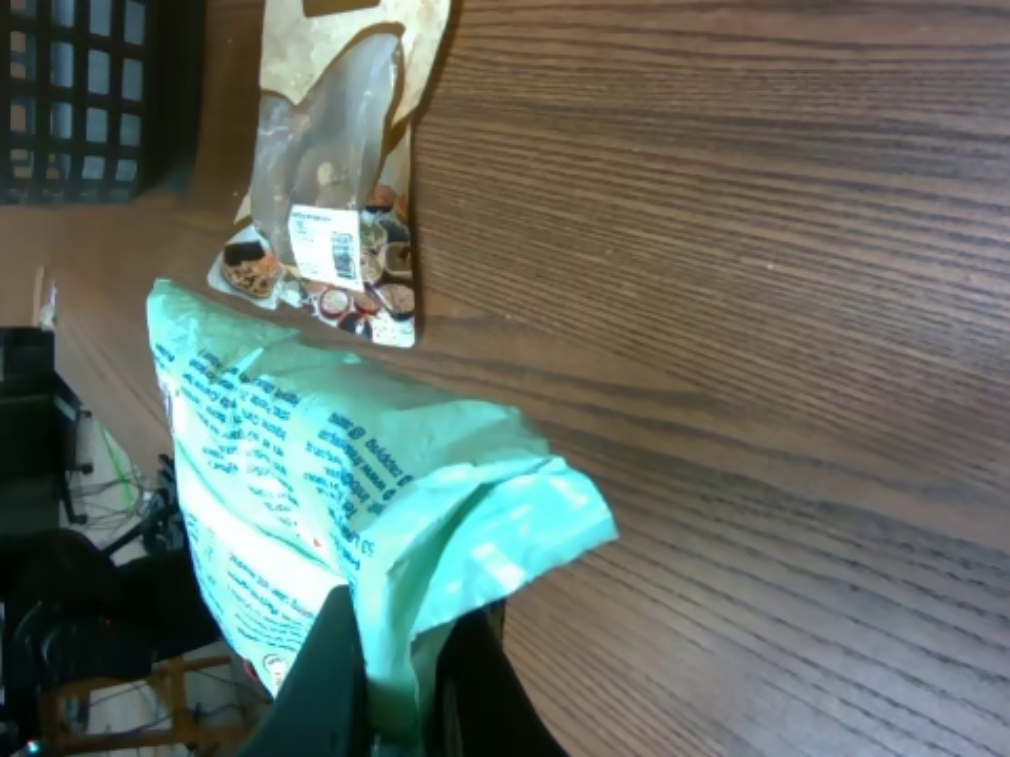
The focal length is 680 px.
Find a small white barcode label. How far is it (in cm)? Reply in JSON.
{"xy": [327, 230], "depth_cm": 33.5}
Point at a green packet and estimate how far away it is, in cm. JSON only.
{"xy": [373, 482], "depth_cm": 8.3}
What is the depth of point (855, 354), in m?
0.198
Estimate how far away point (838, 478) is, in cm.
20.4
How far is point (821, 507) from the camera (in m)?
0.208
